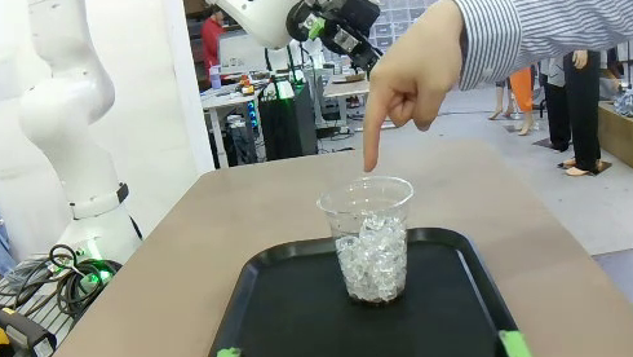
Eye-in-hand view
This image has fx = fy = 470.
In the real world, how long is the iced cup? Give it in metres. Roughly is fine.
Tip to tip, the iced cup measures about 0.11 m.
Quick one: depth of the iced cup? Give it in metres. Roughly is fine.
The camera sees the iced cup at a depth of 0.41 m.
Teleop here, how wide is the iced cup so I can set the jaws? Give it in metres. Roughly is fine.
The iced cup has a width of 0.07 m.
